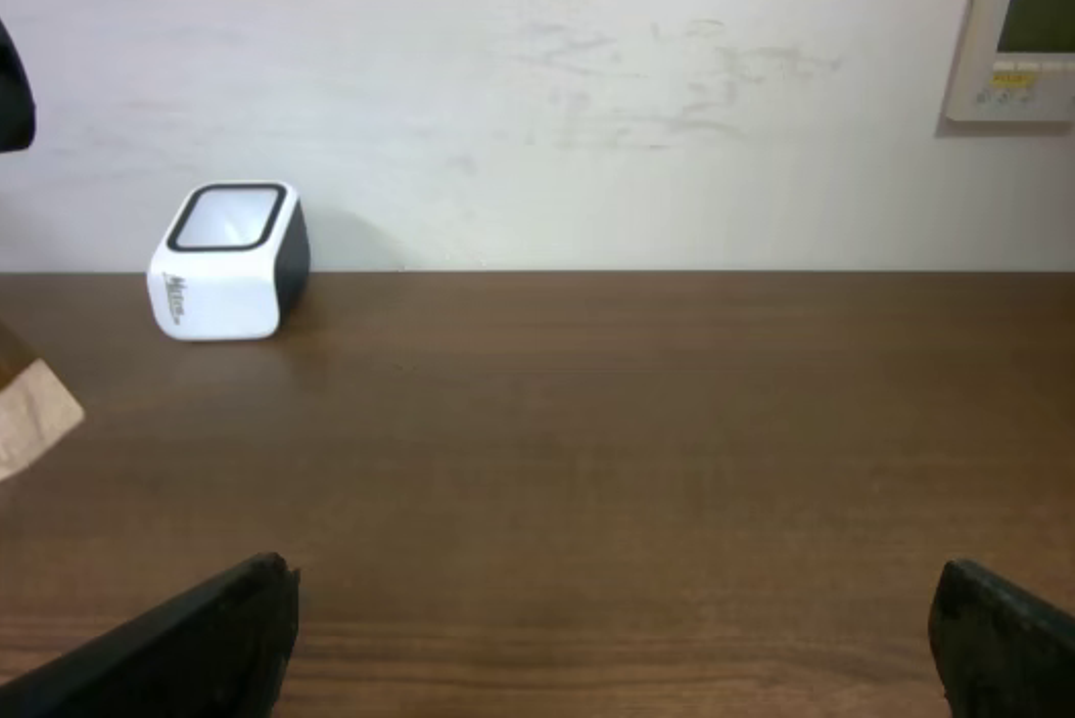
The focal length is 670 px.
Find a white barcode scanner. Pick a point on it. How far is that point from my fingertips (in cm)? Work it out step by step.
Where the fingertips would meet: pixel (609, 591), depth ≈ 9.5 cm
White barcode scanner: pixel (229, 266), depth ≈ 48.1 cm
Ahead = object depth − fingertip depth = 48.1 − 9.5 = 38.6 cm
Right of the fingertips ≈ -27.8 cm
Down from the fingertips ≈ -9.3 cm
Total distance = √(ahead² + right² + down²) = √(38.6² + (-27.8)² + (-9.3)²) = 48.5 cm
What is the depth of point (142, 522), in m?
0.337
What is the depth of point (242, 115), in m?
0.559
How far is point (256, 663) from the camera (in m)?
0.085
